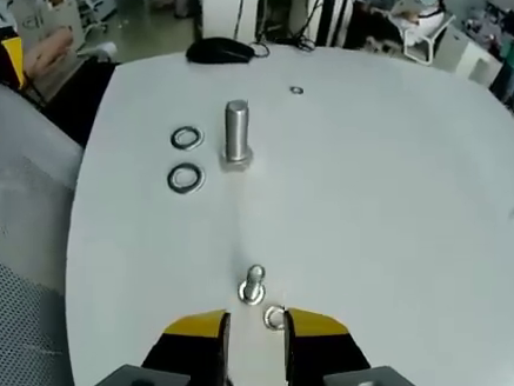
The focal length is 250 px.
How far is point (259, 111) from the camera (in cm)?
28.9
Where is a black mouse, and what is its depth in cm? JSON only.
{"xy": [208, 51], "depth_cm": 34.1}
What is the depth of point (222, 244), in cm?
19.6
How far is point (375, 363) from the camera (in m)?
0.144
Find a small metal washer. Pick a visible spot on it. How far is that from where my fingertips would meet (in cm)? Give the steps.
Where the fingertips would meet: pixel (266, 304), depth ≈ 12.8 cm
Small metal washer: pixel (187, 166), depth ≈ 23.5 cm
Ahead = object depth - fingertip depth = 23.5 - 12.8 = 10.7 cm
Right of the fingertips ≈ -6.8 cm
Down from the fingertips ≈ -9.0 cm
Total distance = √(ahead² + right² + down²) = √(10.7² + (-6.8)² + (-9.0)²) = 15.5 cm
